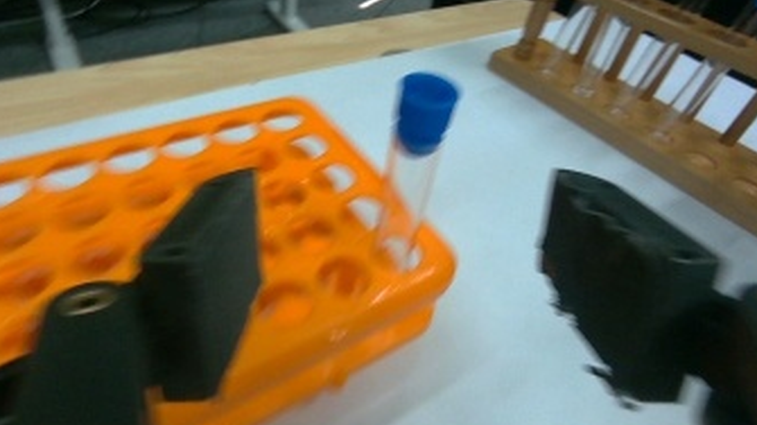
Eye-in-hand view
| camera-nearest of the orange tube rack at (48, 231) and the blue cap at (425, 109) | blue cap |
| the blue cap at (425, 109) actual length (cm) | 2.1 |
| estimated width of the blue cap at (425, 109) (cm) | 1.4 |
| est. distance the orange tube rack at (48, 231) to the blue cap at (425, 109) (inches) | 5.2 |
